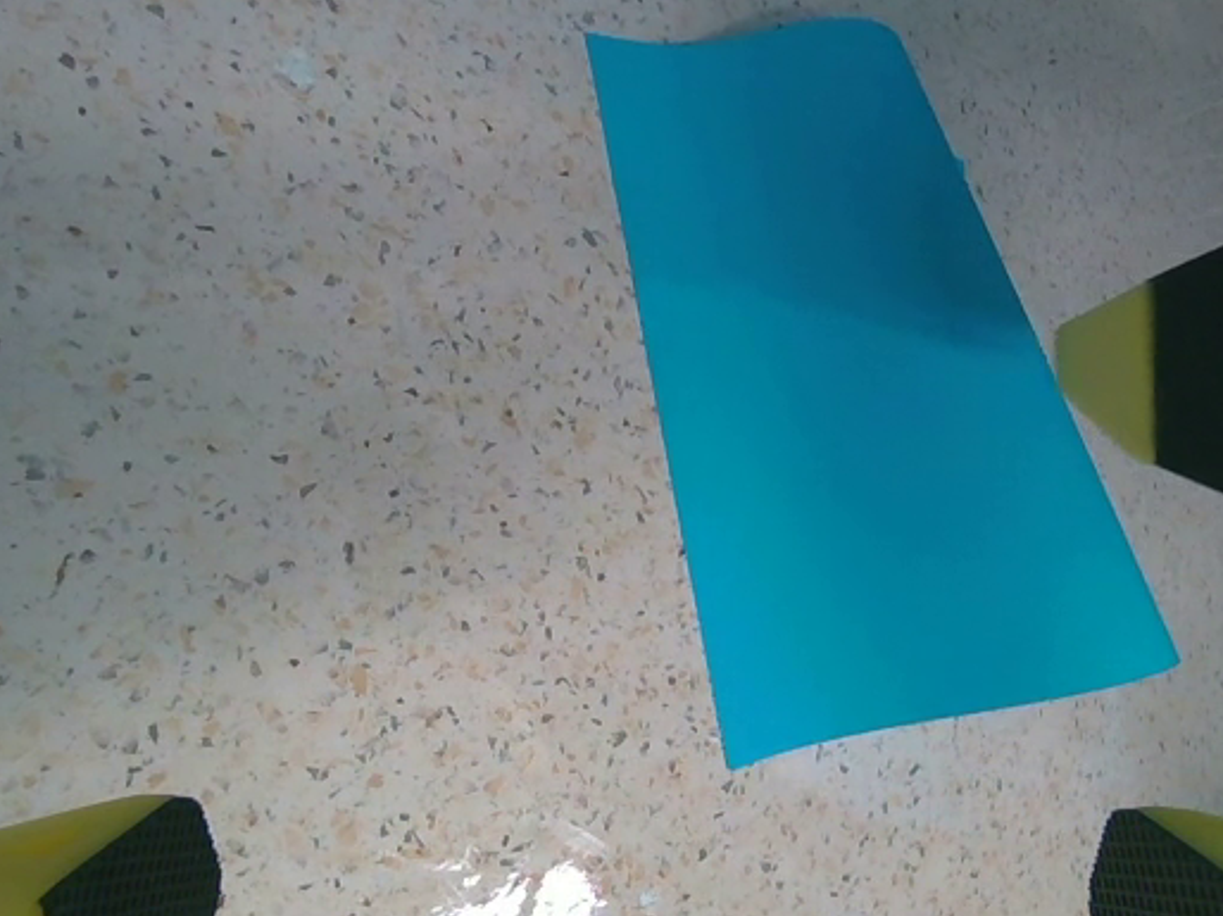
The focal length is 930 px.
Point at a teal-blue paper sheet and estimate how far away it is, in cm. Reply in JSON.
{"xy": [912, 555], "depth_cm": 28.1}
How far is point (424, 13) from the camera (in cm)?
20.3
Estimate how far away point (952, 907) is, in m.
0.290
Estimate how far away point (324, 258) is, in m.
0.183
